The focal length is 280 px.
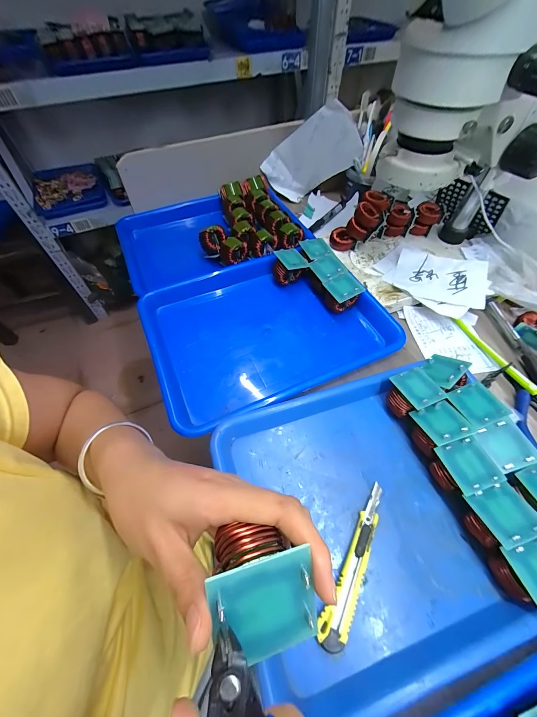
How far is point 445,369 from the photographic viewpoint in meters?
0.330

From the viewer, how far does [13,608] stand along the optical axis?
14.7 centimetres

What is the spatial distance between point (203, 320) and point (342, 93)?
137.4cm

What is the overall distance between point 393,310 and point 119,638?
0.487 m

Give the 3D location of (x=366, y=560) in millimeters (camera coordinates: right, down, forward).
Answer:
(91, 187, 255)

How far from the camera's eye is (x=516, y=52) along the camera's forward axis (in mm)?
247

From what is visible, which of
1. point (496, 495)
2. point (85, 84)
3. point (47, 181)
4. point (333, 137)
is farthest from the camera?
point (47, 181)

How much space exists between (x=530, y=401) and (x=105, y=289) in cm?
151.4

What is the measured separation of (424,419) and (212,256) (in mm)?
427

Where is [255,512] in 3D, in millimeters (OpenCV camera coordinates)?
(-6, 76, 136)

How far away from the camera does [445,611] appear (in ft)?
0.789

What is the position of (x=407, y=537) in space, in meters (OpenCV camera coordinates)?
(0.138, 0.177, 0.273)

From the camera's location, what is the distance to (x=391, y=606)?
0.799ft

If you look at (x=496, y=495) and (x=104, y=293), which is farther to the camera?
(x=104, y=293)

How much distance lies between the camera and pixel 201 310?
0.455 metres

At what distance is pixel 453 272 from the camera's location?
440 millimetres

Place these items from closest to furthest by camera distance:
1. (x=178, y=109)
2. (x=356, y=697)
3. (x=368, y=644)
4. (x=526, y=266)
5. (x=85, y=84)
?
(x=356, y=697) < (x=368, y=644) < (x=526, y=266) < (x=85, y=84) < (x=178, y=109)

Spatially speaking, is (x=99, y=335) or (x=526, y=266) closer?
(x=526, y=266)

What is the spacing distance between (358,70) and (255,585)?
5.490 ft

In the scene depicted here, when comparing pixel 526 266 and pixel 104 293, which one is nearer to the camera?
pixel 526 266

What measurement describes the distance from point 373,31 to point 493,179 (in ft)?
4.761

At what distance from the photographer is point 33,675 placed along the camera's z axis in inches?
5.65

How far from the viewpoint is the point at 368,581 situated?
25.3 centimetres
